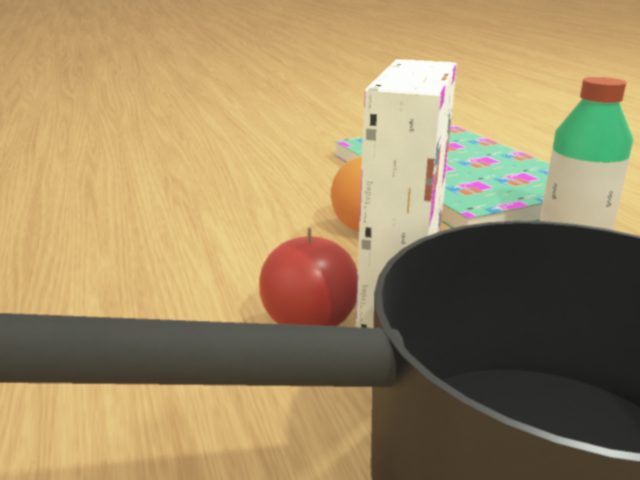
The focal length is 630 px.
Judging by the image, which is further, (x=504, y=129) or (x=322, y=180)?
(x=504, y=129)

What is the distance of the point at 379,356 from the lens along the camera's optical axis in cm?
22.7

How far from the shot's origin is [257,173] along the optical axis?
0.68 meters

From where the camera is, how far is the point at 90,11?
7.007 ft

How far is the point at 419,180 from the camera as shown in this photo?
0.31 meters

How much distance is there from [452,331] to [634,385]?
0.10 metres

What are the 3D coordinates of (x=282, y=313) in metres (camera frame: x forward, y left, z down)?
(0.376, 0.022, 0.044)

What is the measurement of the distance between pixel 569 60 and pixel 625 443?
3.898ft

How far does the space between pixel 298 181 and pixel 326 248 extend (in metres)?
0.28

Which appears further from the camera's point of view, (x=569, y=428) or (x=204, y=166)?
(x=204, y=166)

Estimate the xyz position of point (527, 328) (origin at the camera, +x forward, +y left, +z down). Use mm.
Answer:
(351, -115, 49)

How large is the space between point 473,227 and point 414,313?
53 mm

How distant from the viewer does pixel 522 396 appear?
13.44 inches

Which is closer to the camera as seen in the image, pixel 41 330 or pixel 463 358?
pixel 41 330

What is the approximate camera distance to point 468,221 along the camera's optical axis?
53.0cm

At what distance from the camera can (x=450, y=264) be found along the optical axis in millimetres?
324

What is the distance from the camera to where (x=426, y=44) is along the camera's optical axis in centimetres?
151.9
